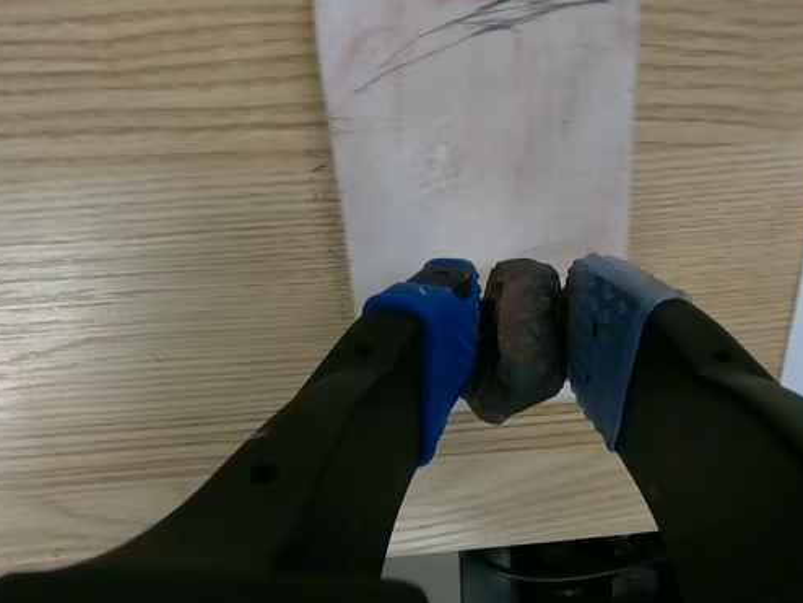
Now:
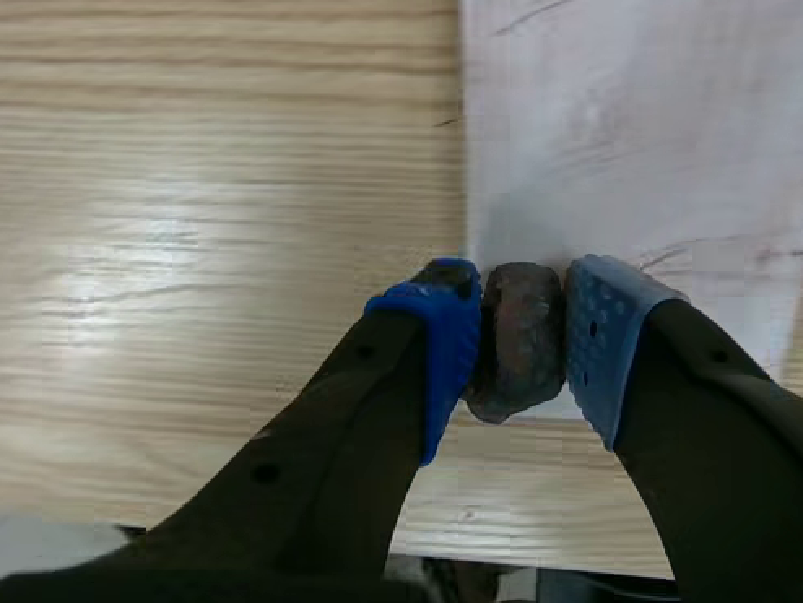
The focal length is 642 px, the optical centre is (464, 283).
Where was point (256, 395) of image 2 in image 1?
[171, 435]
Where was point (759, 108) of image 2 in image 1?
[570, 136]
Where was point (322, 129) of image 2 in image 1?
[208, 182]
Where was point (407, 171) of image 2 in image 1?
[289, 212]
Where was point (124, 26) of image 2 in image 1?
[6, 105]
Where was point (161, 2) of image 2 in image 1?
[42, 81]
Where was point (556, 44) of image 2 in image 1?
[404, 99]
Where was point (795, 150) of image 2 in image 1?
[602, 166]
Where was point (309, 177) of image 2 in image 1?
[200, 226]
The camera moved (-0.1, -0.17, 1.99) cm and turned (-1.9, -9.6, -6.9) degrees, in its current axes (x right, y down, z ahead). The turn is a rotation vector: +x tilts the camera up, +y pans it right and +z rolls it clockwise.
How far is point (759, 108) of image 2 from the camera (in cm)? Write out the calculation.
In image 1: (570, 136)
Lens distortion: small
With the camera's turn undone = (570, 136) rotated by (1.9, 9.6, 6.9) degrees = (705, 127)
Shift in x = 705 - 759 = -54 px
Pixels from centre = 705 - 464 = 241 px
Depth = (focal length * move right - pixels from centre * move ahead) / shift = (642 * (-0.1) - 241 * 1.99) / (-54) = (-64.2 - 479.59) / (-54) = -543.79 / (-54) = 10.1 cm
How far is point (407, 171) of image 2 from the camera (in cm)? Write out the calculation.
In image 1: (289, 212)
Lens distortion: small
With the camera's turn undone = (289, 212) rotated by (1.9, 9.6, 6.9) degrees = (410, 179)
Shift in y = 179 - 171 = 8 px, too small to triangulate
Depth ≈ 12.2 cm
